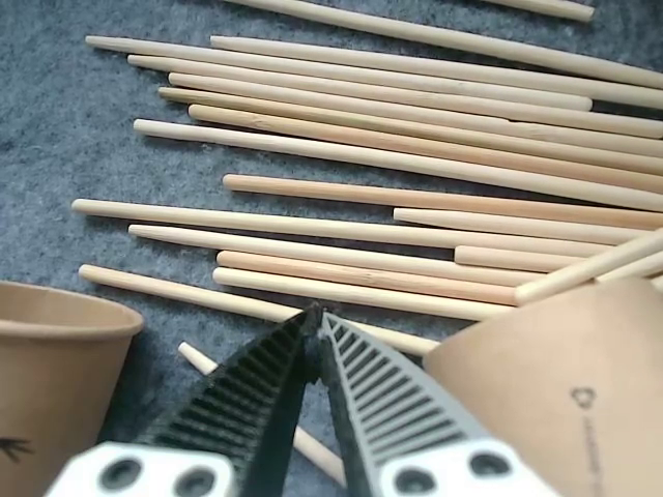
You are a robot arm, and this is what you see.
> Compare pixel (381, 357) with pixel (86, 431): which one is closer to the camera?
pixel (381, 357)
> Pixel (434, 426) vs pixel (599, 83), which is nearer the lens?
pixel (434, 426)
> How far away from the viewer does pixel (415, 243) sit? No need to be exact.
0.15 metres
